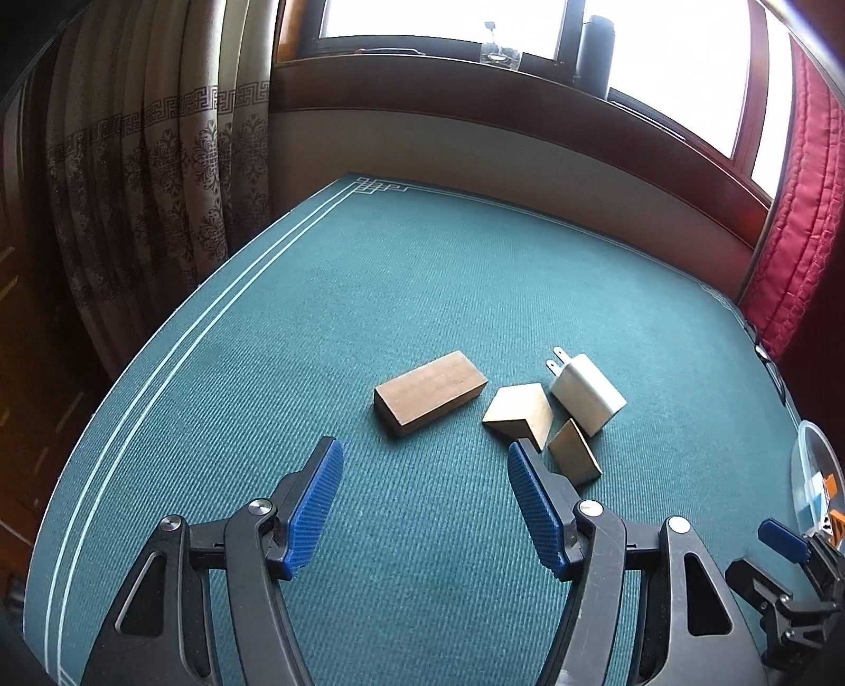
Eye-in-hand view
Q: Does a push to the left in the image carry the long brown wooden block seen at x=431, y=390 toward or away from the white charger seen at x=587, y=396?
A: away from
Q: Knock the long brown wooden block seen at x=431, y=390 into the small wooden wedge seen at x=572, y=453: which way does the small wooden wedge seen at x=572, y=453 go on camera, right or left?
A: right
